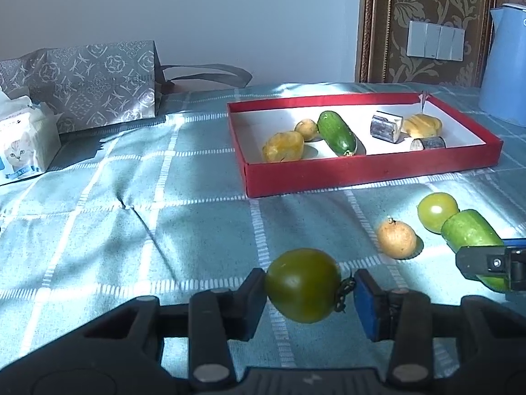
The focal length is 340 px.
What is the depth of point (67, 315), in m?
0.17
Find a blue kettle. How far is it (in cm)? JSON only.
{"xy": [525, 68], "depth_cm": 50.8}
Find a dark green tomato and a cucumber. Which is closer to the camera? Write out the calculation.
Dark green tomato: at (303, 284), depth ≈ 13.2 cm
Cucumber: at (337, 133), depth ≈ 37.0 cm
Compare the depths: 13.2 < 37.0
Closer to the camera: dark green tomato
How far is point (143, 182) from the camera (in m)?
0.32
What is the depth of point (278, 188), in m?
0.31
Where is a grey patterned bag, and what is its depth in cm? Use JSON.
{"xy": [81, 84], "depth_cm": 39.8}
